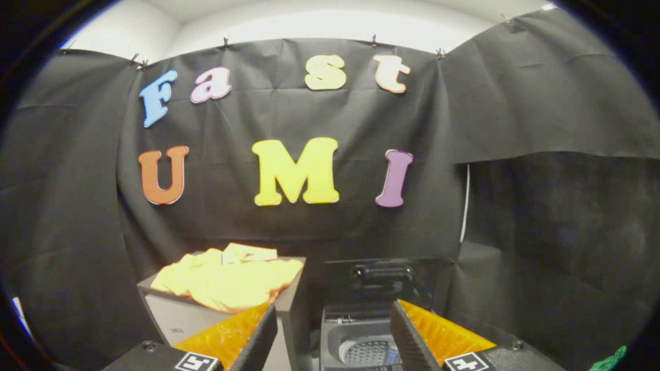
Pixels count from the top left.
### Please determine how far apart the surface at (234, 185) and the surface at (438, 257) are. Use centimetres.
100.3

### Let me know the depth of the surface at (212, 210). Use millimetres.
945

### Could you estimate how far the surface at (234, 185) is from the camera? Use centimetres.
95.2

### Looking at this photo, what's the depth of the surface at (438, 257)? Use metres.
0.956

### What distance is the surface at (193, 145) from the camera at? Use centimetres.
93.1

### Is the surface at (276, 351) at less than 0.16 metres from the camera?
No.

